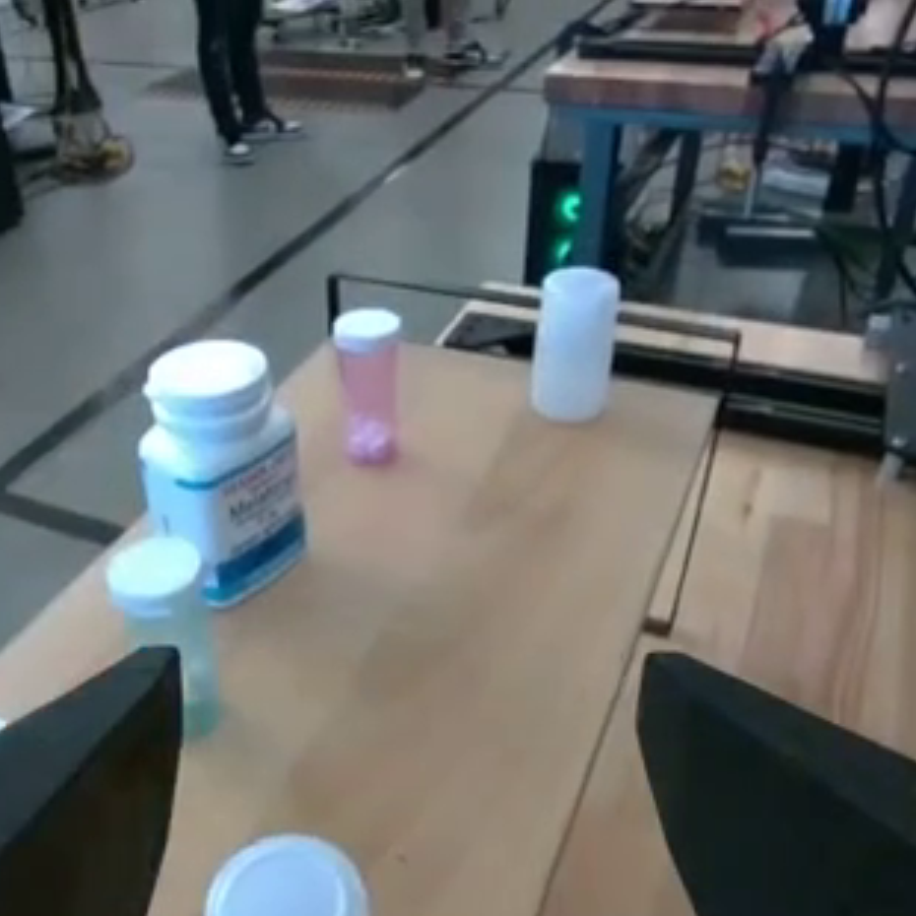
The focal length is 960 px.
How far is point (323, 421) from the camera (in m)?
0.44
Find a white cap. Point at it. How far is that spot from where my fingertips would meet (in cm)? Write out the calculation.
Where the fingertips would meet: pixel (431, 698), depth ~ 11.0 cm
White cap: pixel (155, 568), depth ~ 26.4 cm
Forward = object depth - fingertip depth = 26.4 - 11.0 = 15.4 cm
Right of the fingertips ~ -6.2 cm
Down from the fingertips ~ -0.9 cm
Total distance = sqrt(forward**2 + right**2 + down**2) = sqrt(15.4**2 + (-6.2)**2 + (-0.9)**2) = 16.6 cm
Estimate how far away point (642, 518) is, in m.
0.37
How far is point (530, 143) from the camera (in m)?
3.96
